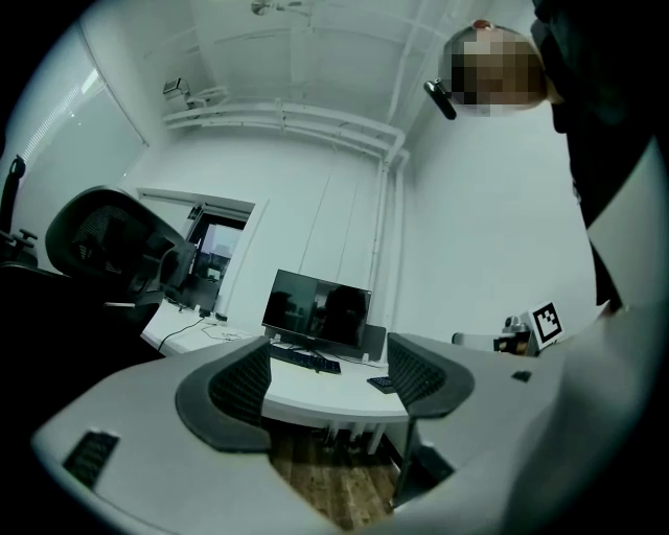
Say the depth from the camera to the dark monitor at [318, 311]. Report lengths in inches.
Looks like 36.1 inches.
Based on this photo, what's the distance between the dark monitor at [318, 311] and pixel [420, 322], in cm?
It comes to 80.8 centimetres.
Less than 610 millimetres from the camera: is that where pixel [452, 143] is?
Nope.
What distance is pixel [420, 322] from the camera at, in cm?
I'd say 109.7 centimetres.
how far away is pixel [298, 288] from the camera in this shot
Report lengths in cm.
Approximately 94.4 centimetres.
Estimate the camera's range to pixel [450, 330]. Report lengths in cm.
Somewhere near 80.6 centimetres.
